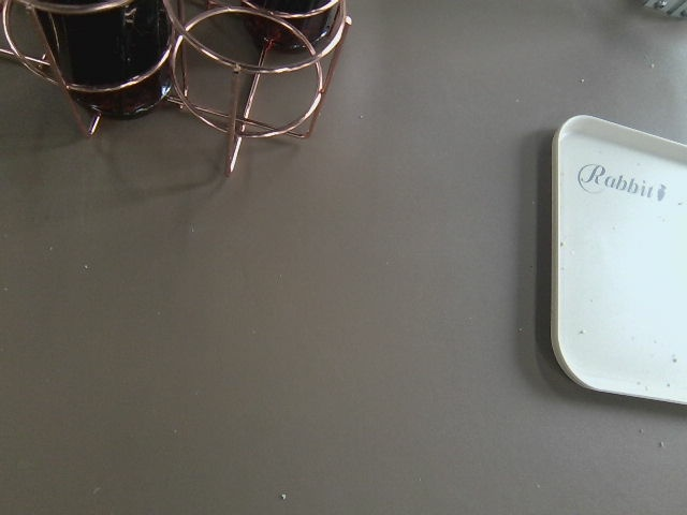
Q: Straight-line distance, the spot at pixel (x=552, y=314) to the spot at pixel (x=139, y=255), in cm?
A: 29.8 cm
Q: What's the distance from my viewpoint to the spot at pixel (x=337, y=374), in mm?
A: 312 mm
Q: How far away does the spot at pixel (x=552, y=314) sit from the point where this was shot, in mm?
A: 385 mm
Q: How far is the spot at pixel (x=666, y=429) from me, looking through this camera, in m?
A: 0.406 m
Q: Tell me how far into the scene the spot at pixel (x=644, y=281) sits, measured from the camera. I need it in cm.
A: 43.3 cm
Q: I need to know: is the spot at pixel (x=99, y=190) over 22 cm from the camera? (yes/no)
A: Yes
